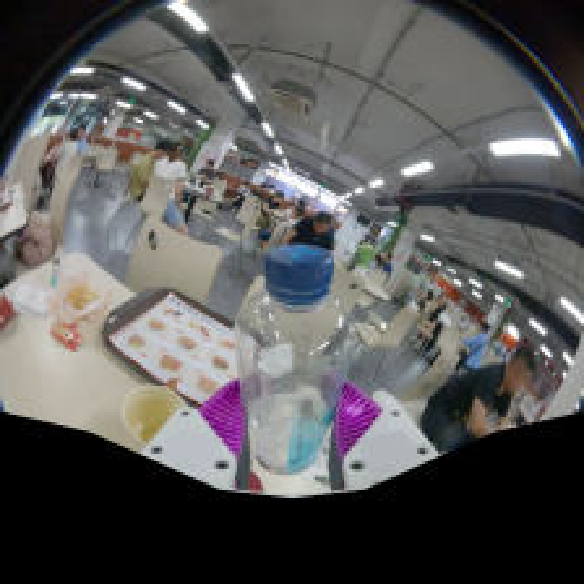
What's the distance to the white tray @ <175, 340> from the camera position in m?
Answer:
0.44 m
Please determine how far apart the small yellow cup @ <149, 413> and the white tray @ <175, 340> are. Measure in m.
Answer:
0.22 m
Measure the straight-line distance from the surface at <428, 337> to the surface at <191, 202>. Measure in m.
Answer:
4.48 m
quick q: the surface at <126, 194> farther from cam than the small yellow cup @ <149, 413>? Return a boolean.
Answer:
true
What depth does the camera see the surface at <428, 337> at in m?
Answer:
3.59 m
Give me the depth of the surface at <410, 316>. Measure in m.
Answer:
1.77 m
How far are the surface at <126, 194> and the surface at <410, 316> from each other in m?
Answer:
3.41 m
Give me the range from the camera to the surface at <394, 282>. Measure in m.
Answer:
6.33 m
